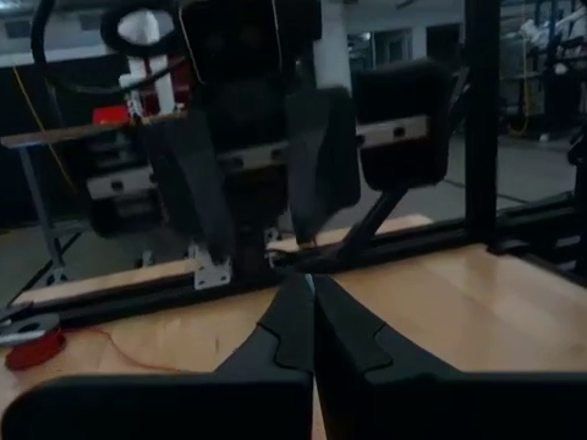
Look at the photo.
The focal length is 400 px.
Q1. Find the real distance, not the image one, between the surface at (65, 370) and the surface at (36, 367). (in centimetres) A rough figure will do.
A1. About 4 cm

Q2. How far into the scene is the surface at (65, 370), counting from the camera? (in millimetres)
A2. About 421 mm

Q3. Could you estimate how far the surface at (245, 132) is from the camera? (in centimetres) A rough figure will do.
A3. About 19 cm

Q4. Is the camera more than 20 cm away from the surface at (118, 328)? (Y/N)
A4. Y

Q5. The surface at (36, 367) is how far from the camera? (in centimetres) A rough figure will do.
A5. About 43 cm

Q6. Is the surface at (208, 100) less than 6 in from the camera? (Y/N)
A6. N

